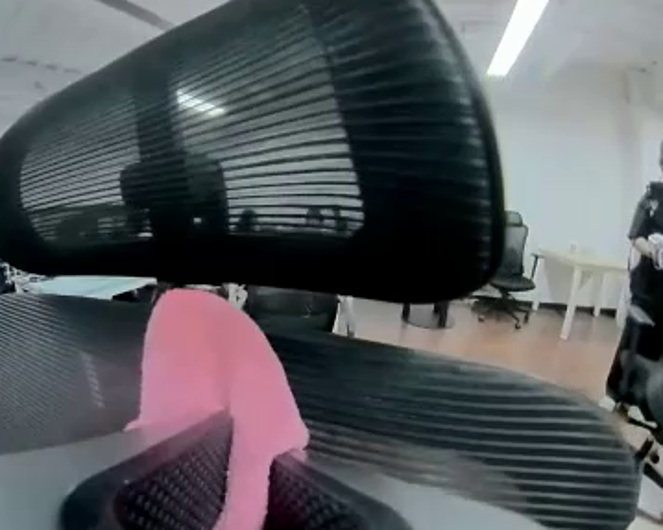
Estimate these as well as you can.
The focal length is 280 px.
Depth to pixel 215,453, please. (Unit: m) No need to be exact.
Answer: 0.08 m
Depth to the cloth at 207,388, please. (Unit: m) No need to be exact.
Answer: 0.10 m
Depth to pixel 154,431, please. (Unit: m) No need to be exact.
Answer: 0.07 m
